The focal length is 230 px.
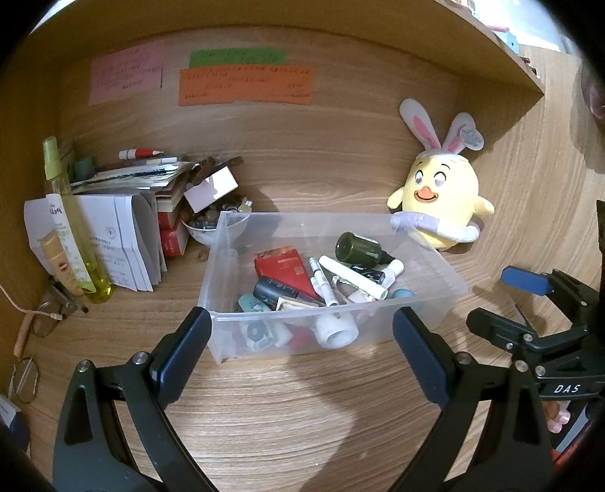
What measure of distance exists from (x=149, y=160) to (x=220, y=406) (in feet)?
1.050

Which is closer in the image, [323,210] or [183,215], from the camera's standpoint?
[183,215]

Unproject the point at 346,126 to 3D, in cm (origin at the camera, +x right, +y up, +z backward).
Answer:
(7.6, 20.2, -35.7)

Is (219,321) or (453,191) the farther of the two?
(453,191)

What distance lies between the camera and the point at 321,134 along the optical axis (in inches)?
14.01

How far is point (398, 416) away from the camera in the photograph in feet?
0.512

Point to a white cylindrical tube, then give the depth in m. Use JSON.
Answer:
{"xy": [352, 276], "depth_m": 0.274}

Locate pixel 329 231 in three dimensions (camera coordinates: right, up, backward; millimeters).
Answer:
(36, 19, -315)

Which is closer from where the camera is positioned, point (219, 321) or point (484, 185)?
point (219, 321)

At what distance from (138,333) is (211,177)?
0.218m

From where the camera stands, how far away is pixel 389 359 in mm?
210

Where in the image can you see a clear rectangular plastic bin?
(427, 288)

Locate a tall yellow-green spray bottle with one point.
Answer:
[74, 234]

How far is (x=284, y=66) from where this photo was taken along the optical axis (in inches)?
10.89

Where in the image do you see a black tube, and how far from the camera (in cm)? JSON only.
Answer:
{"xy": [274, 291], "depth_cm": 23.4}

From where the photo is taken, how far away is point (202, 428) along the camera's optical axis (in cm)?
13.6

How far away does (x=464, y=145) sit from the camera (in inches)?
12.66

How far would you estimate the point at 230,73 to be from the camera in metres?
0.265

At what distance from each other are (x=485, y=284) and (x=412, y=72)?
1.341 ft

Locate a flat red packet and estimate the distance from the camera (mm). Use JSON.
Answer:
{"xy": [286, 270], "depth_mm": 274}

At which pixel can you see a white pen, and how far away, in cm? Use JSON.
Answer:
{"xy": [321, 281], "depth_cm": 26.5}

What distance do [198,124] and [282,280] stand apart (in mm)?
267

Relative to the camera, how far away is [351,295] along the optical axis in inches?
10.93
